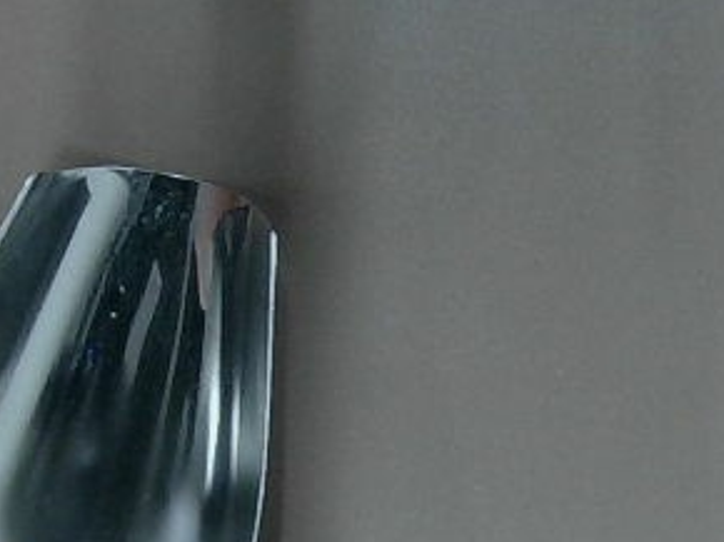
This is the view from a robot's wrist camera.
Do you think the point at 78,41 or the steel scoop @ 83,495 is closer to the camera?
The steel scoop @ 83,495
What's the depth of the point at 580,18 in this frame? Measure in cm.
Around 30.7 centimeters
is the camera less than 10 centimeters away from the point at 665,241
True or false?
False
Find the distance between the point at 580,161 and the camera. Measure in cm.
Around 30.4 centimeters
